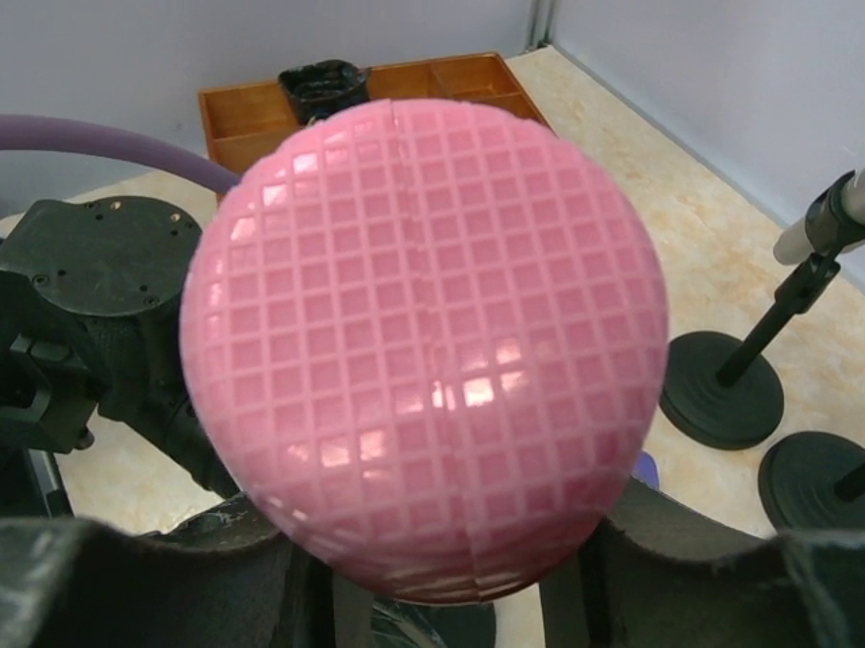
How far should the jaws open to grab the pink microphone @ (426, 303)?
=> approximately 54 millimetres
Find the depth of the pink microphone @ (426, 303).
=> approximately 59 millimetres
